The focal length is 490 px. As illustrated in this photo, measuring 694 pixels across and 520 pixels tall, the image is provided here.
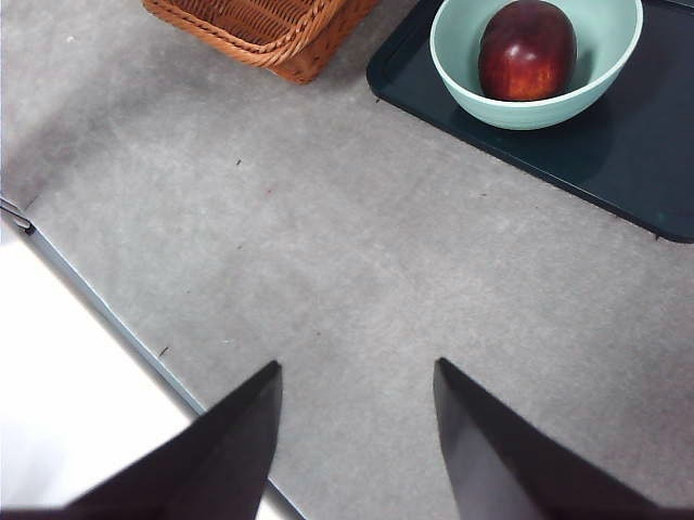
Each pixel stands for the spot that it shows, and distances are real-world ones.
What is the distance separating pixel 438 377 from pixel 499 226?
0.719 ft

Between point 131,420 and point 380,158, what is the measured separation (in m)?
0.254

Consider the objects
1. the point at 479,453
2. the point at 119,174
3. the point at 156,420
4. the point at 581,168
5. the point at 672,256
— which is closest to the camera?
the point at 479,453

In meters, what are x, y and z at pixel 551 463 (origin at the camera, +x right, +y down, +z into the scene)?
(0.030, 0.032, 0.076)

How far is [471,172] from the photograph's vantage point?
1.100 ft

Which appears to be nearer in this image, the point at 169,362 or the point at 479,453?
the point at 479,453

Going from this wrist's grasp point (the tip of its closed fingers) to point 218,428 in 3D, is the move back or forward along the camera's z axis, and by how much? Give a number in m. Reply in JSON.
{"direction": "back", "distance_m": 0.036}

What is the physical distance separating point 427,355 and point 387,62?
0.769 ft

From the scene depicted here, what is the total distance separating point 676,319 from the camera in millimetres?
267

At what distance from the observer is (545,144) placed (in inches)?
12.76

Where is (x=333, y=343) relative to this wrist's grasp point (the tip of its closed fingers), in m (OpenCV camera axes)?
(-0.015, 0.026, 0.194)

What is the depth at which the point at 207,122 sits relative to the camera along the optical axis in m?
0.425

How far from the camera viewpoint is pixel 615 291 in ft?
0.922

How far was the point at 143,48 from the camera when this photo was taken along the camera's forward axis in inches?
19.20

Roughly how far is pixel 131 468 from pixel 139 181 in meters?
0.390

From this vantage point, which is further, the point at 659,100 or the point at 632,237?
the point at 659,100

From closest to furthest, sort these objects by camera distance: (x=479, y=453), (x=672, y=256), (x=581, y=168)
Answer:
1. (x=479, y=453)
2. (x=672, y=256)
3. (x=581, y=168)

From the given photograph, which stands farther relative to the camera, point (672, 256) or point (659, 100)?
point (659, 100)

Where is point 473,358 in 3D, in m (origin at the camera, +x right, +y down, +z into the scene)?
(0.070, 0.059, 0.290)

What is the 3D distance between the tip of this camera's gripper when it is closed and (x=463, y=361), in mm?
182

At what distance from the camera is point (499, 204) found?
32.1 centimetres

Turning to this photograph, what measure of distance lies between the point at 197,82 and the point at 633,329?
39.9 centimetres

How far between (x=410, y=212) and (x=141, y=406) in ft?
0.754

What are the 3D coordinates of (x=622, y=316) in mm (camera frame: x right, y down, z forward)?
(150, 33, 275)

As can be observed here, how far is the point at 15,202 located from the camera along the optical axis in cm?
45.8

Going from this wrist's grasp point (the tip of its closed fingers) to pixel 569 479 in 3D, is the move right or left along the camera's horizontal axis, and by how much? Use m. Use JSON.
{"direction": "right", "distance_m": 0.030}

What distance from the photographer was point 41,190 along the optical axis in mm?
453
